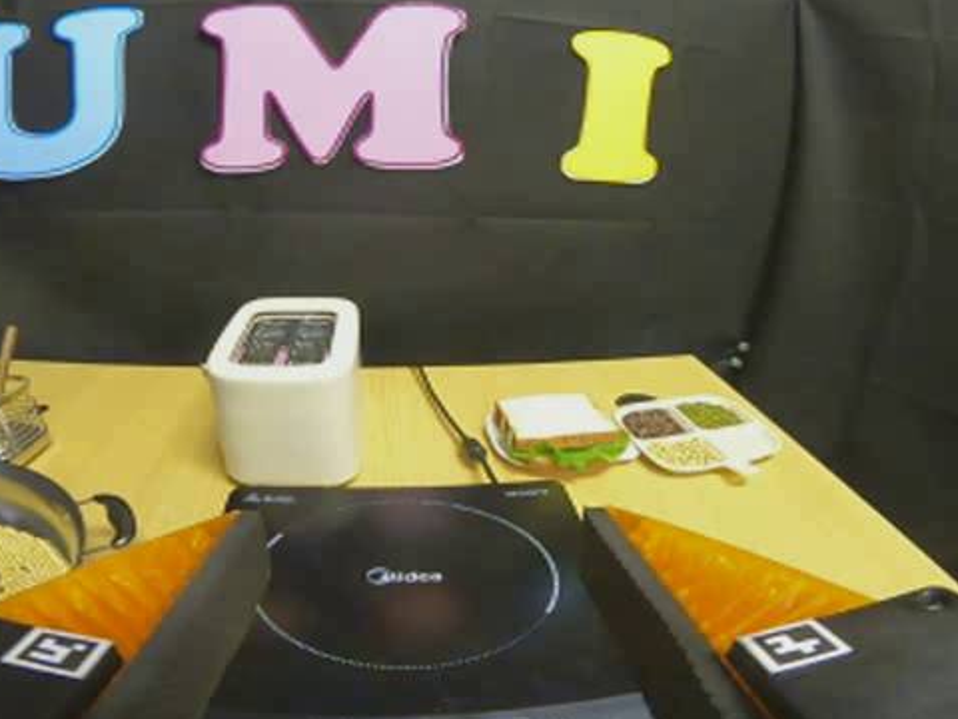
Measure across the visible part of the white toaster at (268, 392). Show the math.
Real size ~ 12.1 cm
Edge pixels: (212, 393), (358, 391)
Size in pixels = sqrt((358 - 212)**2 + (393 - 391)**2) = 146 px
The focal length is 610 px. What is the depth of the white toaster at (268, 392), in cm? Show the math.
Depth = focal length * real size / size in pixels = 610 * 12.1 / 146 = 50.6 cm
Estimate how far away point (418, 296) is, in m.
0.938
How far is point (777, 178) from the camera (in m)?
0.943
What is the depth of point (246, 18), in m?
0.735
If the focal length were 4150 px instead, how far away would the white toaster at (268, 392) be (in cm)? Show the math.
Depth = focal length * real size / size in pixels = 4150 * 12.1 / 146 = 343.9 cm
